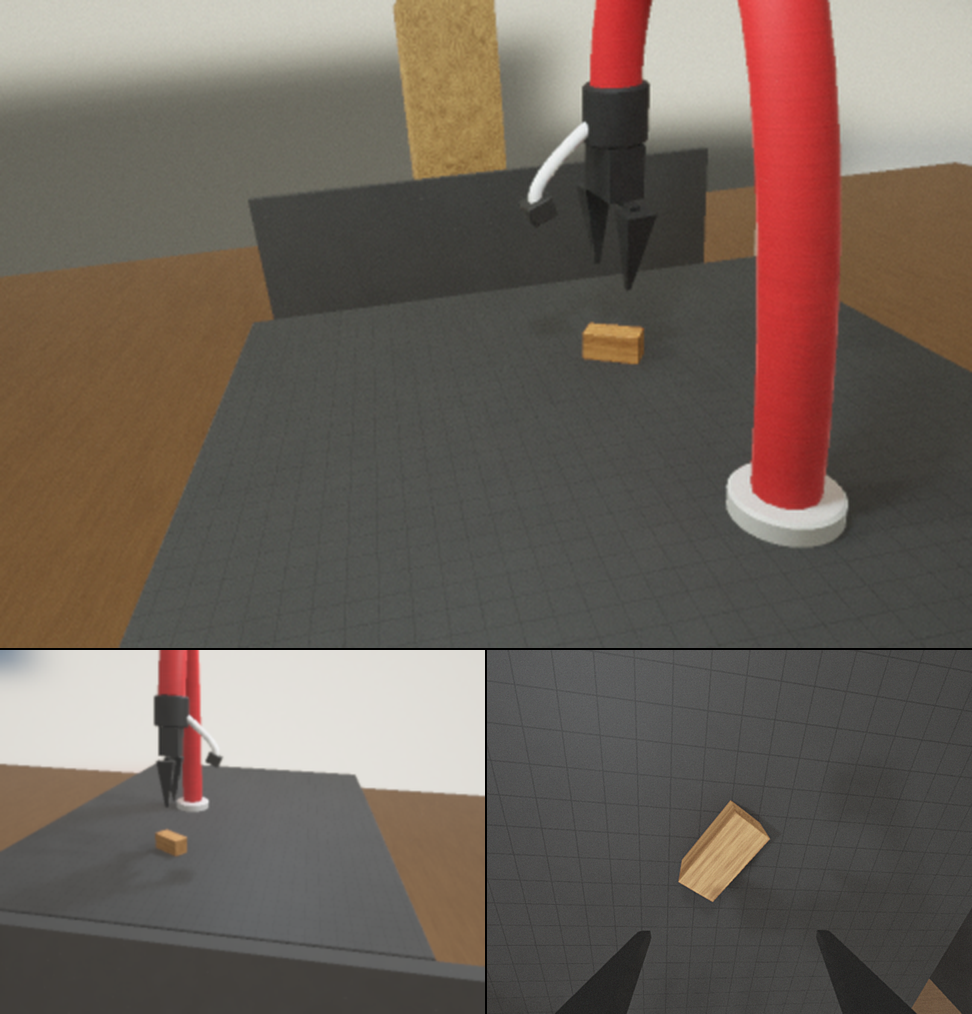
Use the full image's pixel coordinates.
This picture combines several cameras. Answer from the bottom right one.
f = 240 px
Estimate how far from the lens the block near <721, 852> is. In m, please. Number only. 0.172
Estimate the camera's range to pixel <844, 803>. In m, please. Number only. 0.206
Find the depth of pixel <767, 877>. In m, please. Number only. 0.226
